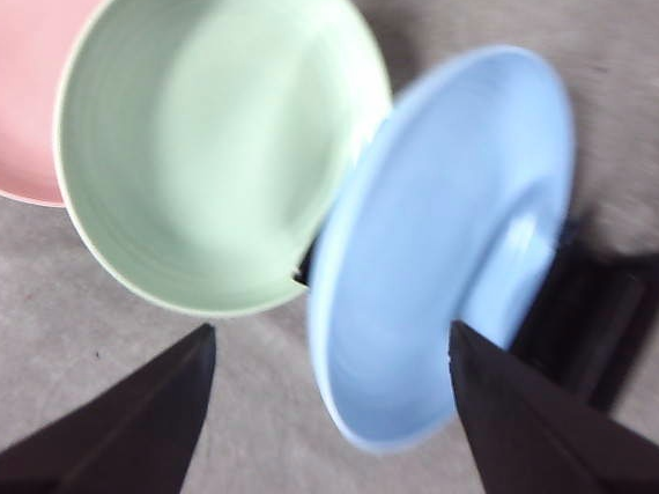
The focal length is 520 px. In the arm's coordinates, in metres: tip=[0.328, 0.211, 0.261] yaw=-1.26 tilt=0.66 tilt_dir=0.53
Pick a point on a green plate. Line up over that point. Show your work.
Green plate: at (223, 95)
Where the gripper would land: (376, 349)
Gap right in the image ≈ -0.084 m
Gap up in the image ≈ 0.138 m
Image right, in the arm's axes = (cos(yaw), sin(yaw)) = (cos(-1.26), sin(-1.26)) = (0.306, -0.952)
Image up, in the arm's axes = (-sin(yaw), cos(yaw)) = (0.952, 0.306)
Move = gap right · image right + gap up · image up = -0.084 · (0.306, -0.952) + 0.138 · (0.952, 0.306) = (0.106, 0.122) m
Target = tip + move = (0.328, 0.211) + (0.106, 0.122) = (0.434, 0.333) m
Distance to move = √(0.106² + 0.122²) = 0.162 m
Lined up before moving (within 0.02 m)? 0.162 ≥ 0.02, so no
